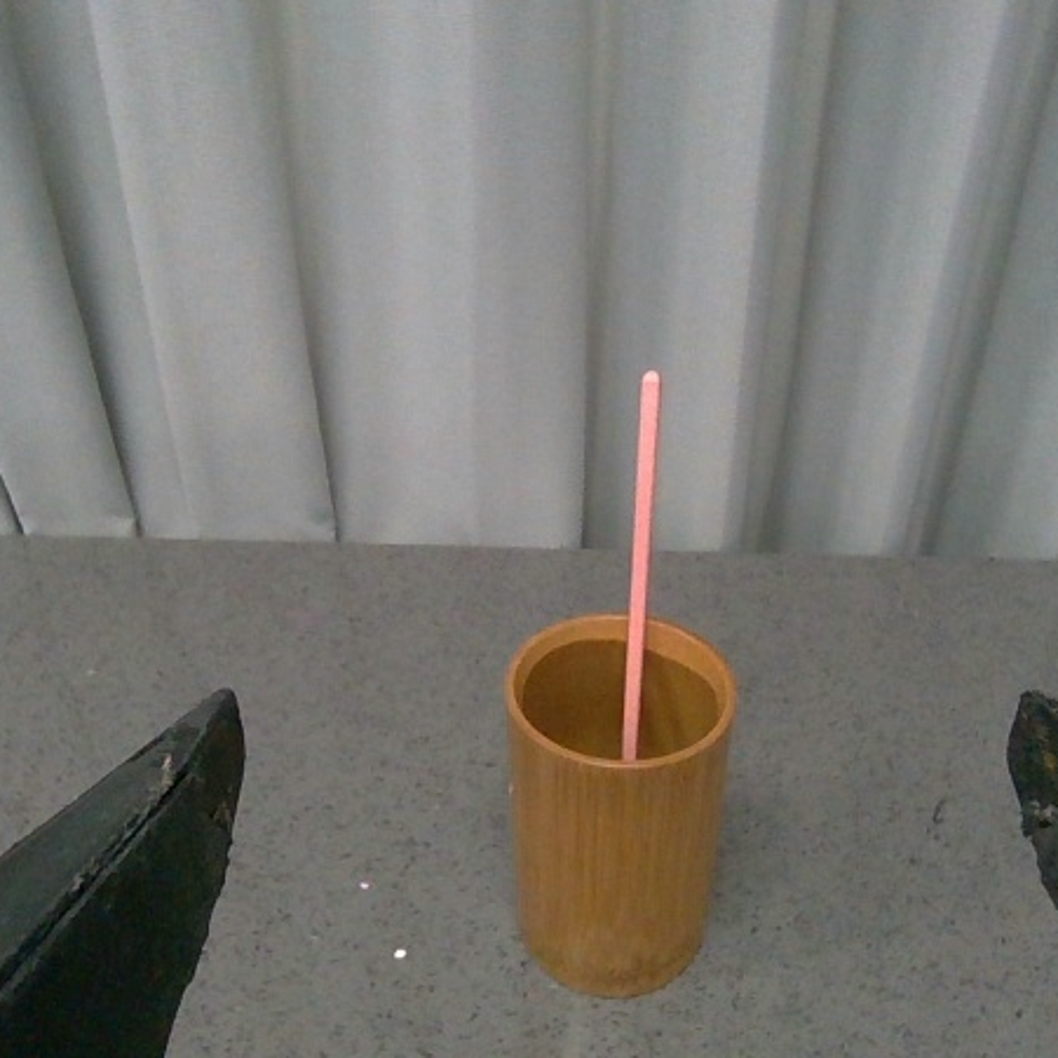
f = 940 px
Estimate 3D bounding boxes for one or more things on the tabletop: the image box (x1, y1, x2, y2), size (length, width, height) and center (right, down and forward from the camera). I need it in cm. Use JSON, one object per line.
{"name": "brown cup", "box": [507, 615, 737, 997], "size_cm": [8.0, 8.0, 12.7], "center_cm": [3.3, 11.2, 36.9]}

